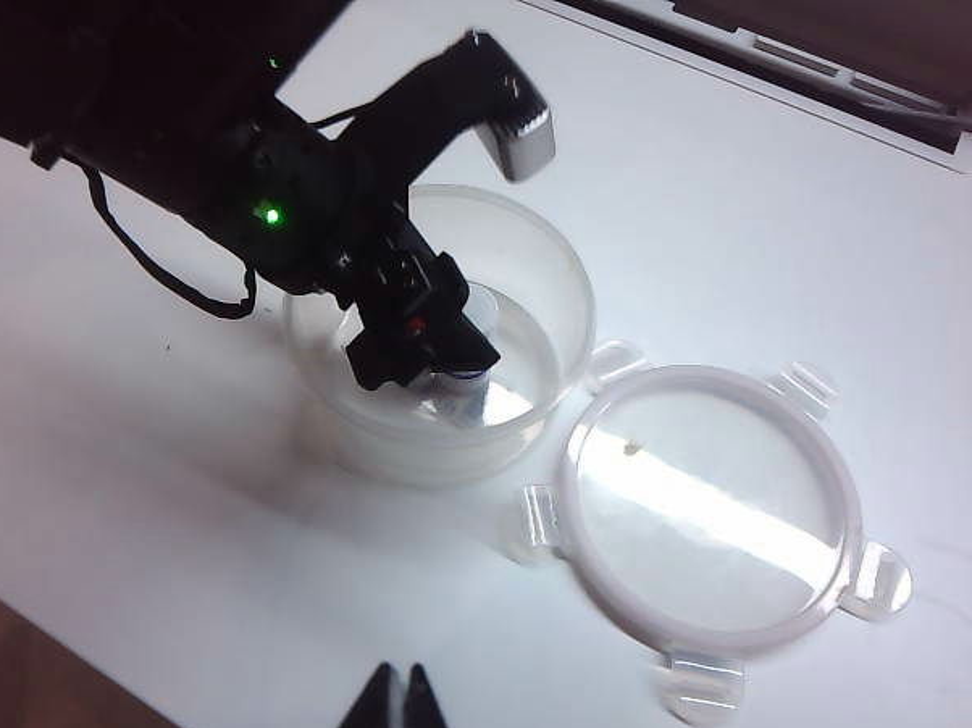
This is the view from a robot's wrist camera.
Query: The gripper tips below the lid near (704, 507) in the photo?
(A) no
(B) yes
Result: B
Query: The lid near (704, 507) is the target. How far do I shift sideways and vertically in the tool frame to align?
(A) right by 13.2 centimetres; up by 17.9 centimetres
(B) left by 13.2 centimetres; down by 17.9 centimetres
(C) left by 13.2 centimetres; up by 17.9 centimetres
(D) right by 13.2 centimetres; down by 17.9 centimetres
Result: D
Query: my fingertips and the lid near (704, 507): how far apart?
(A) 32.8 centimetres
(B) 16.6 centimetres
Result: A
